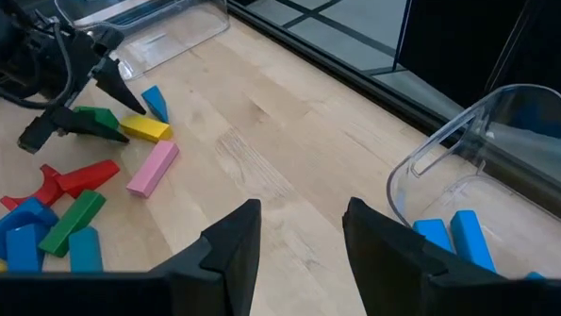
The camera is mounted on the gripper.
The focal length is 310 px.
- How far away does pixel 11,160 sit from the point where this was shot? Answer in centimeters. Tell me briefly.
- Pixel 11,160 appears at a camera distance of 42.3 centimeters.
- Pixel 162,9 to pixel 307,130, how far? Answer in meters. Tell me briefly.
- The real-world distance between pixel 162,9 and pixel 307,130 is approximately 0.435 meters.
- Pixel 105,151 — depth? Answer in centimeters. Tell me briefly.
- Pixel 105,151 appears at a camera distance of 40.8 centimeters.
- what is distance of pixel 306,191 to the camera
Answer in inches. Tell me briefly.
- The estimated depth of pixel 306,191 from the camera is 12.9 inches.
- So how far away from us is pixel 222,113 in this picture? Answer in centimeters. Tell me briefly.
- The z-distance from the camera to pixel 222,113 is 42.3 centimeters.
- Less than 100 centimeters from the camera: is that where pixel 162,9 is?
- Yes
